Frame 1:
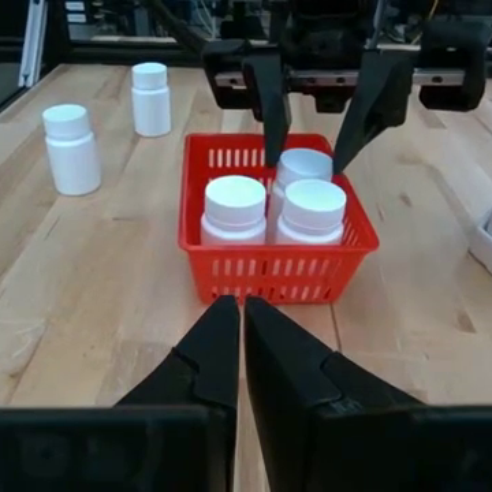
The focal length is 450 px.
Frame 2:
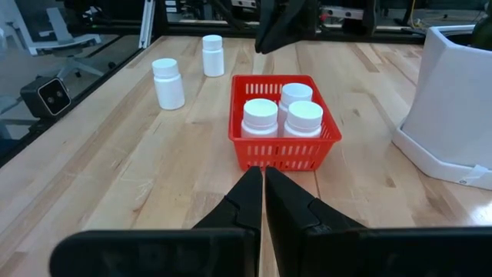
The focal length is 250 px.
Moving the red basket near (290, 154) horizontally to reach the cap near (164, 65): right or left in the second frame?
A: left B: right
A

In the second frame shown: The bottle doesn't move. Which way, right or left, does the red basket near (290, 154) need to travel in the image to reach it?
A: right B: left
B

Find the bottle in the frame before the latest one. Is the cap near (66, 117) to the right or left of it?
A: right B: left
B

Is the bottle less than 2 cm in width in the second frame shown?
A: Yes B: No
B

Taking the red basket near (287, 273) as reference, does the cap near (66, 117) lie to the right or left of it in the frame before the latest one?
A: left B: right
A

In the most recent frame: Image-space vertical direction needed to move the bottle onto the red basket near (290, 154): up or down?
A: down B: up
A

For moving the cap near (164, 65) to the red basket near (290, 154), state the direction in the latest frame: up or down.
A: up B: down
B

